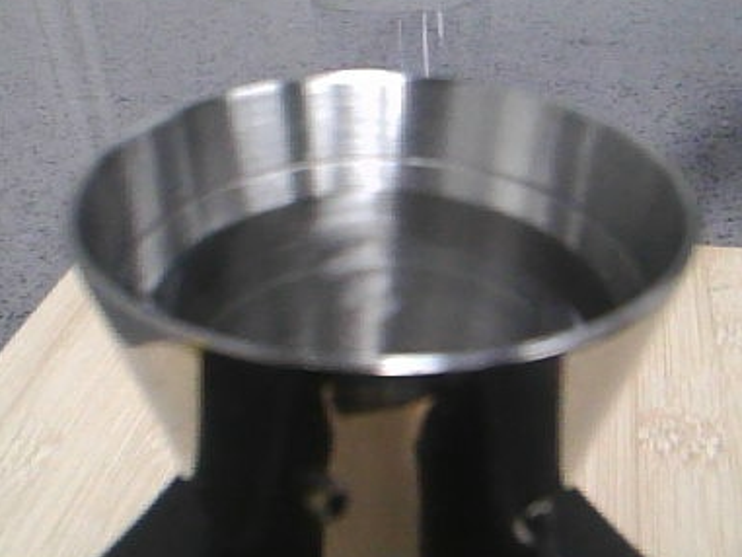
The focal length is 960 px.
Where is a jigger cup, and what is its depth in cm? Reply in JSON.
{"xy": [380, 285], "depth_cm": 10.7}
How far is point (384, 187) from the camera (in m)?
0.11
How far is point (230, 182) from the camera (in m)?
0.10
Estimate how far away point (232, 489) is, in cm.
7.2
